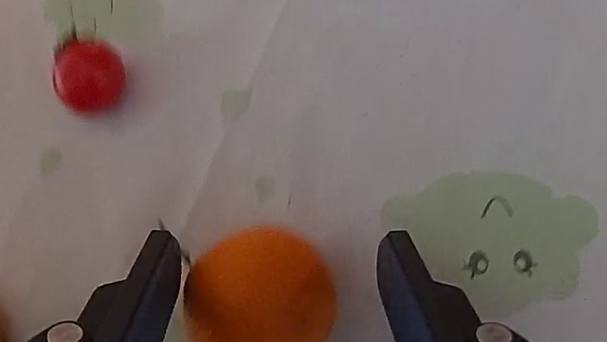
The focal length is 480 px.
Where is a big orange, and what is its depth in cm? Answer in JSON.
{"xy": [259, 296], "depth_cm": 10.6}
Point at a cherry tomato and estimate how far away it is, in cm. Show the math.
Pixel: (89, 76)
Edges: (89, 39), (89, 113)
Span in the image = 113 − 39 = 74 px
Physical span ≈ 2.7 cm
Depth = focal length × physical span ÷ span in the image = 480 × 2.7 ÷ 74 = 17.5 cm
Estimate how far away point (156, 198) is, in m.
0.161
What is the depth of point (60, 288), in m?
0.157
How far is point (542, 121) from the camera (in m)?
0.140
